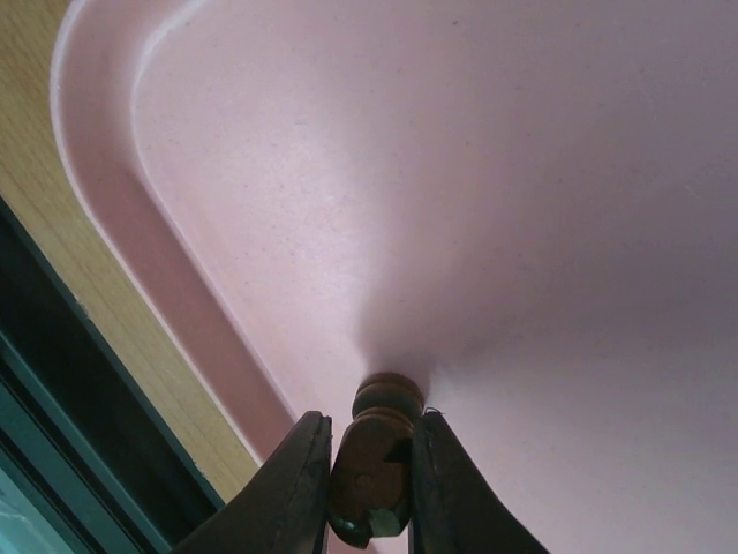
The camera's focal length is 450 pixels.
- lens-to-surface at 550,200 distance: 85 millimetres
- viewer distance to the surface at 672,99: 74 millimetres
- the surface at 344,126 depth from viewpoint: 89 millimetres
- the surface at 695,126 depth estimate: 74 millimetres
- shallower of the surface at 78,264 and the surface at 110,404: the surface at 78,264
- viewer distance to the surface at 552,309: 93 millimetres
